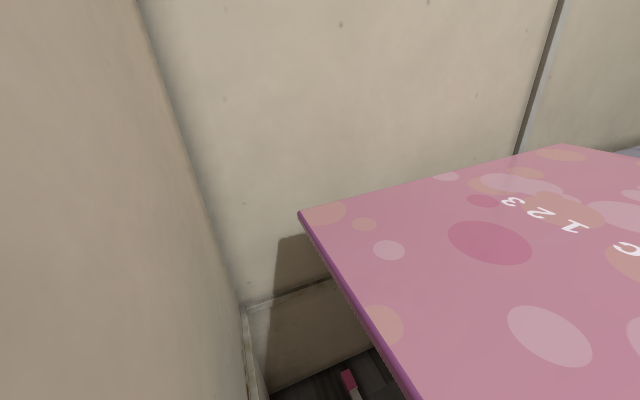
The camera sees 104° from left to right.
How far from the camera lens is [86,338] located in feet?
0.280

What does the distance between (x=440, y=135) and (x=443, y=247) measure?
1.115 ft

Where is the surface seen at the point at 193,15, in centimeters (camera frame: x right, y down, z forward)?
(-15.9, -23.2, 31.6)

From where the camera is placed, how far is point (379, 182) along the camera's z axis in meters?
0.538

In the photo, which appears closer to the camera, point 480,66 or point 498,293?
point 498,293

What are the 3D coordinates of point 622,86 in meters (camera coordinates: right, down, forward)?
(0.862, -0.323, 0.715)

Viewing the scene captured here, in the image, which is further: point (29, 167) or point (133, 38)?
point (133, 38)

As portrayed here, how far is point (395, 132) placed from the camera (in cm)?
50.0

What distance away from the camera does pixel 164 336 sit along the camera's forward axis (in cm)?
14.5

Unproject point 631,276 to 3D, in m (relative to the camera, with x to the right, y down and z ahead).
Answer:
(0.295, 0.073, 0.238)

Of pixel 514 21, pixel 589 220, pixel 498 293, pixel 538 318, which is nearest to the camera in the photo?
pixel 538 318

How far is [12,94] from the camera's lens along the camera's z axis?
0.080m

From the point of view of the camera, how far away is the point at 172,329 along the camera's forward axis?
0.159m

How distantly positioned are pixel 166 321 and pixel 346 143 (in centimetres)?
39.2

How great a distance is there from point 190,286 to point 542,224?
41.0cm

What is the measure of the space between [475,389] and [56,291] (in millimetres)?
229

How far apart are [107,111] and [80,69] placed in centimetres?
2.4

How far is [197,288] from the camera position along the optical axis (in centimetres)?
24.2

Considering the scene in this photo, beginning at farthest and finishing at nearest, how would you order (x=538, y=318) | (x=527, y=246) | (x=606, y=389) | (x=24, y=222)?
(x=527, y=246)
(x=538, y=318)
(x=606, y=389)
(x=24, y=222)

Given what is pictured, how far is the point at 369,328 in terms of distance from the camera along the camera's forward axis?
0.706 feet

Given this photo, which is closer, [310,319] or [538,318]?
[538,318]

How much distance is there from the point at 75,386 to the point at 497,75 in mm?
719

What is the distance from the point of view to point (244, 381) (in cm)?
37.3
